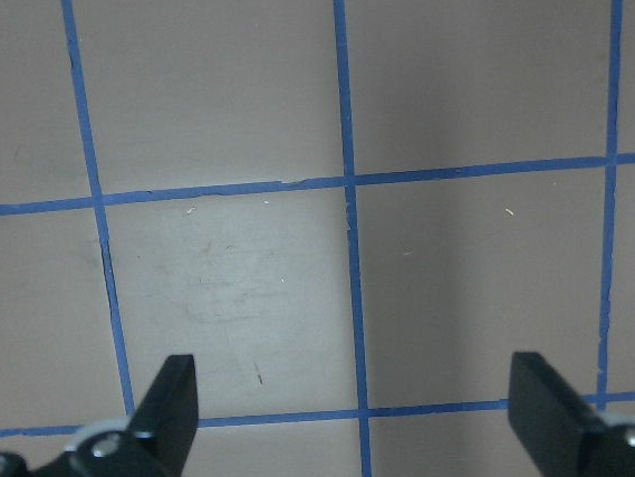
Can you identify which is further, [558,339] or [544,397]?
[558,339]

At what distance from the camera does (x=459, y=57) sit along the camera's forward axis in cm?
46.3

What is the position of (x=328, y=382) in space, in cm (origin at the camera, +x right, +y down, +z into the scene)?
(1.1, 14.6, 52.8)

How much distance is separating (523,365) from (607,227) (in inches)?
16.60

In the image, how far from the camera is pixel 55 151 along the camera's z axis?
1.593ft

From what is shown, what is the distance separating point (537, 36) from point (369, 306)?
0.287 metres

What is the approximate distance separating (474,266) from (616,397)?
0.203 meters

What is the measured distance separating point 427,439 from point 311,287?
0.661 feet

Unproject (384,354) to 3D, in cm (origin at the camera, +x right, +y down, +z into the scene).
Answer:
(6.7, 11.6, 52.1)

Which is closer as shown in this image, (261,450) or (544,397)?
(544,397)

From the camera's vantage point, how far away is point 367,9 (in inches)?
17.94

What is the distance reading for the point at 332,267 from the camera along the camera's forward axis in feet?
1.653

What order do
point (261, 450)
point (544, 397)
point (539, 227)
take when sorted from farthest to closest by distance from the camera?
point (261, 450) → point (539, 227) → point (544, 397)

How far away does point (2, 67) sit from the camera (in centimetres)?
47.1

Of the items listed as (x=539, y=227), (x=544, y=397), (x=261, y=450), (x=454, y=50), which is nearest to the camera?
(x=544, y=397)

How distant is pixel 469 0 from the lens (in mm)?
453

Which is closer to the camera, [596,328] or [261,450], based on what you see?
[596,328]

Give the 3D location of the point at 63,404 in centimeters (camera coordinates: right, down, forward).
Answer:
(-26.3, 17.2, 53.8)

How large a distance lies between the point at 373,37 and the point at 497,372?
34.3 cm

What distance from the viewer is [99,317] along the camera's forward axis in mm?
518

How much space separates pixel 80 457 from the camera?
0.313 feet

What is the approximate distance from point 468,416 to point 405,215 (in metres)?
0.219

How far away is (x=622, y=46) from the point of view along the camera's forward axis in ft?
1.504
